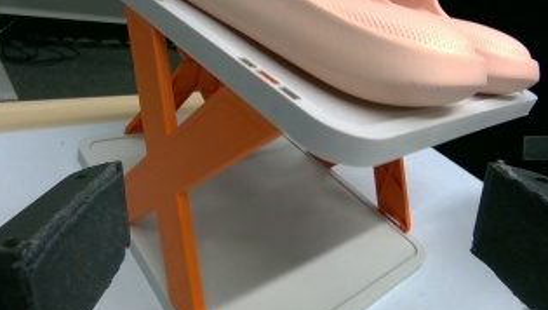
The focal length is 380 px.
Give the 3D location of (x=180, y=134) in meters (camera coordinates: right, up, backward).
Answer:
(-0.049, 0.010, -0.196)

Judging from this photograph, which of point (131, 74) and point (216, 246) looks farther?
point (131, 74)

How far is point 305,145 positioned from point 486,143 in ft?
4.33

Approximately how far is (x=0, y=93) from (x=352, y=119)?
174.6cm

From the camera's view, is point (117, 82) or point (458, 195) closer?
point (458, 195)

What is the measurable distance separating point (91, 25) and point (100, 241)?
240.6 cm

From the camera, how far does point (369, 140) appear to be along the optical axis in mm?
129

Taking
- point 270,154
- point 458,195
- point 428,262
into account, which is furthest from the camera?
point 458,195

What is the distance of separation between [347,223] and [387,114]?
8.78 inches

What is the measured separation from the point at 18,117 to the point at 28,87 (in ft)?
4.83

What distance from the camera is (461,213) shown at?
0.47 m

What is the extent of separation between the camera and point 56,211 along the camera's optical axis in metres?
0.07

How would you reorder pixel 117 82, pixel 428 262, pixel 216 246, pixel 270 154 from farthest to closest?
pixel 117 82 > pixel 270 154 > pixel 428 262 > pixel 216 246

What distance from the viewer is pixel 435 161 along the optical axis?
57.6 cm

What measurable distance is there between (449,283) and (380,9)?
0.943ft

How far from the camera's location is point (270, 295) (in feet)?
0.87

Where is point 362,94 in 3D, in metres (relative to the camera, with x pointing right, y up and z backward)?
(0.036, 0.024, -0.153)

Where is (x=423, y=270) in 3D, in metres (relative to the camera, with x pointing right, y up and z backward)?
(0.139, -0.107, -0.352)

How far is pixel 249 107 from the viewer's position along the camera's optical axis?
0.16 m

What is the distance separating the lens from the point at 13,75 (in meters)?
1.65

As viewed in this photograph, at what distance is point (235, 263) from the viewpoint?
280mm

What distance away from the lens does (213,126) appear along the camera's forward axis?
0.577 feet

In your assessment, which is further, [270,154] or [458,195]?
[458,195]
